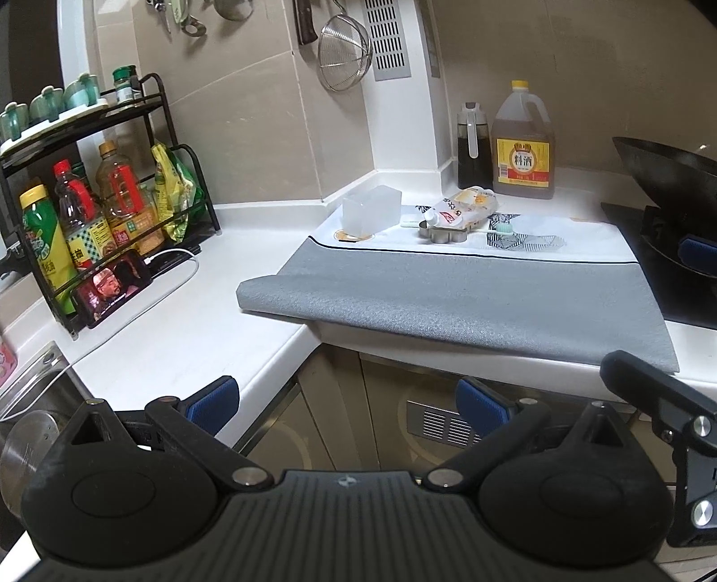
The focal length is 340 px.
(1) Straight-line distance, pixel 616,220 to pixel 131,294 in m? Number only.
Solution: 0.934
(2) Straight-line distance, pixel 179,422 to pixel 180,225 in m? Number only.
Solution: 0.659
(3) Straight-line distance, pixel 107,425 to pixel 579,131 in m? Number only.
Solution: 0.885
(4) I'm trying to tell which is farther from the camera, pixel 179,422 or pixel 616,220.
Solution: pixel 616,220
